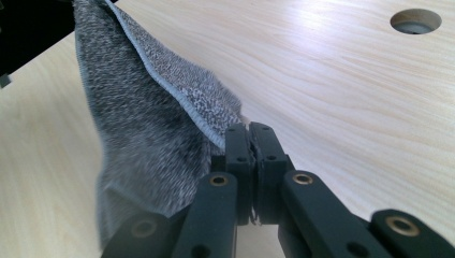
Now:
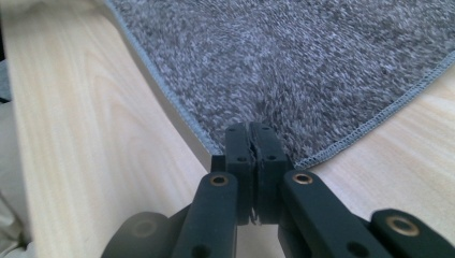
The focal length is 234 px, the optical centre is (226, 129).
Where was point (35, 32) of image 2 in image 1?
[12, 184]
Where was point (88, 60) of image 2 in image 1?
[57, 217]
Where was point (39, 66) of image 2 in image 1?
[17, 225]
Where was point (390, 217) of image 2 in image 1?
on the gripper
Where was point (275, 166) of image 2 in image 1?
on the gripper
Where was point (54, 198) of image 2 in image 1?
out of view
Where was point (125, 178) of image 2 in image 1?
out of view
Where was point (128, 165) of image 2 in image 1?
out of view
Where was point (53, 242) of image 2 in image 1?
out of view
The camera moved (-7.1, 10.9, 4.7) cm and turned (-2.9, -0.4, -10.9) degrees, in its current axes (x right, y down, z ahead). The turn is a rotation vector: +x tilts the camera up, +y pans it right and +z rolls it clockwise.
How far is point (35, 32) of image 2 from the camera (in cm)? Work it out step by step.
In image 1: (12, 184)
Lens distortion: small
Corrected for the turn = (12, 184) rotated by (2.9, 0.4, 10.9) degrees = (11, 131)
Parallax in y = 131 − 32 = 99 px
Pixels from centre = 131 − 129 = 2 px
Depth = (focal length × move down − pixels from centre × move ahead) ÷ parallax = (234 × 10.9 − 2 × 4.7) ÷ 99 = (2550.6 − 9.4) ÷ 99 = 2541.2 ÷ 99 = 25.7 cm
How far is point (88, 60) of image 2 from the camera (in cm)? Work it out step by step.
In image 1: (57, 217)
Lens distortion: small
Corrected for the turn = (57, 217) rotated by (2.9, 0.4, 10.9) degrees = (50, 171)
Parallax in y = 171 − 60 = 111 px
Pixels from centre = 171 − 129 = 42 px
Depth = (focal length × move down − pixels from centre × move ahead) ÷ parallax = (234 × 10.9 − 42 × 4.7) ÷ 111 = (2550.6 − 197.4) ÷ 111 = 2353.2 ÷ 111 = 21.2 cm
